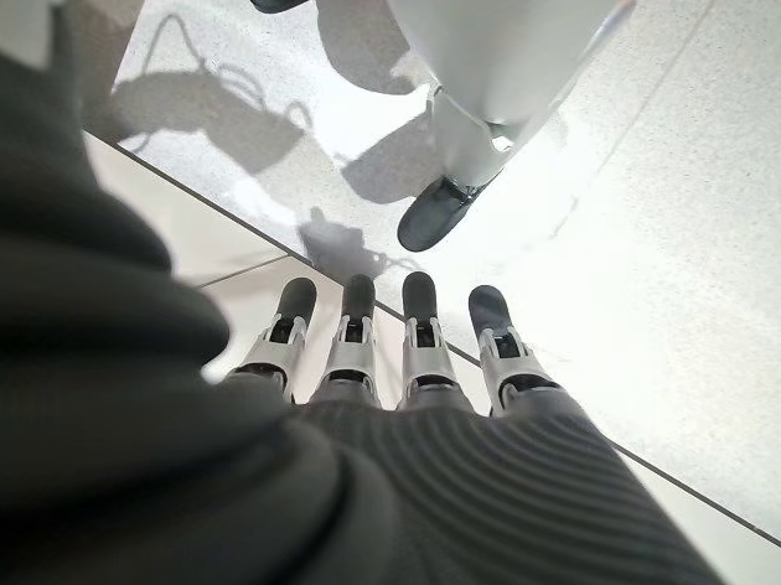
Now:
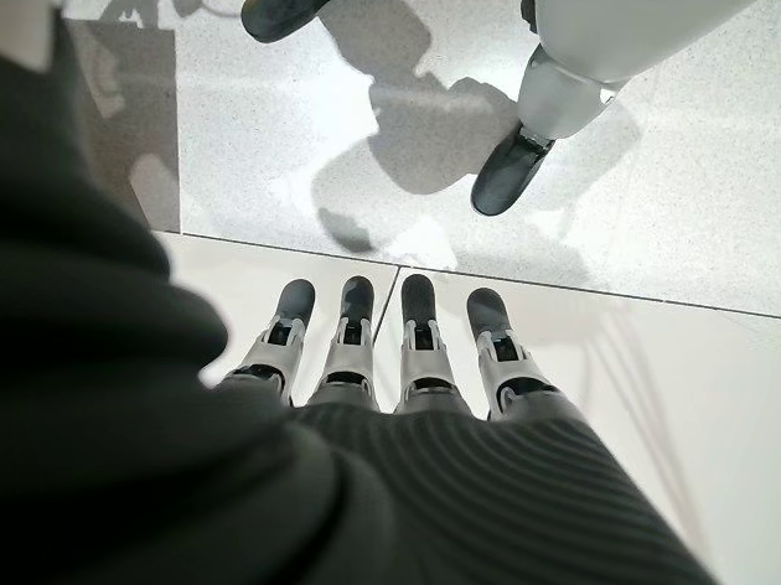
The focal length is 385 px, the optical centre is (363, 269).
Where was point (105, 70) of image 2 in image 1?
out of view
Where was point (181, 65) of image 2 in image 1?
out of view
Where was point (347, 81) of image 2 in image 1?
[318, 57]
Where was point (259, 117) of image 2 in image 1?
[220, 52]
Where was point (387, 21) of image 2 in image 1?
[376, 18]
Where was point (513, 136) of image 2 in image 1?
[441, 179]
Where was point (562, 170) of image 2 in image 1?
[479, 231]
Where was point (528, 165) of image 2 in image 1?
[452, 210]
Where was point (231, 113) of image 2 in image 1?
[194, 36]
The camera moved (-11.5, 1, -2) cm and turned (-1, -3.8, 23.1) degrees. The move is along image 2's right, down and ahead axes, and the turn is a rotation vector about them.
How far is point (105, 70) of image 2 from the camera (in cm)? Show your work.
Match in image 1: out of view, so can't triangulate
Depth ≈ 62.4 cm
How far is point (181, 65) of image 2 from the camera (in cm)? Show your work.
Match in image 1: out of view, so can't triangulate
Depth ≈ 60.3 cm
